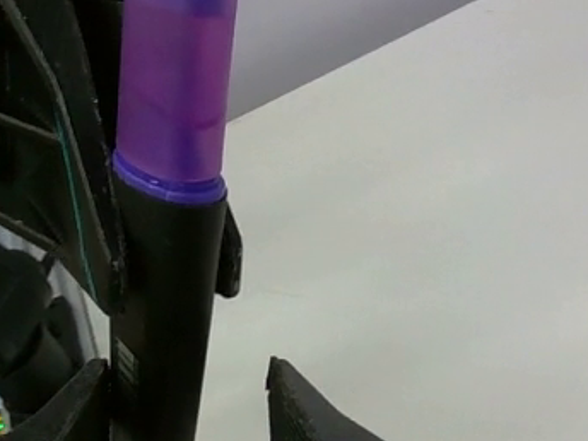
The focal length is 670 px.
<question>What distance lies between the purple pen cap @ <178, 0> and the tips of the gripper? Report lengths in cm. Digits only.</question>
<answer>8.2</answer>
